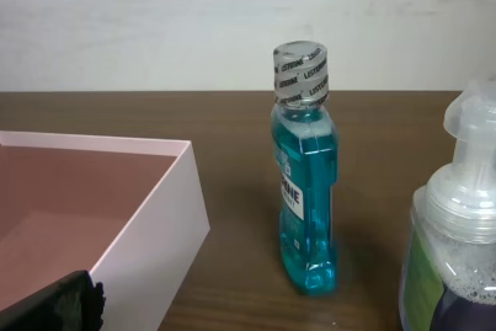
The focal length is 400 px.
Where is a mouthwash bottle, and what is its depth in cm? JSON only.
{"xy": [303, 127], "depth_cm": 23.0}
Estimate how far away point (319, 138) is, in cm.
22.7
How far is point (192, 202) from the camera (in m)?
0.33
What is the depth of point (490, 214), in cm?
17.3
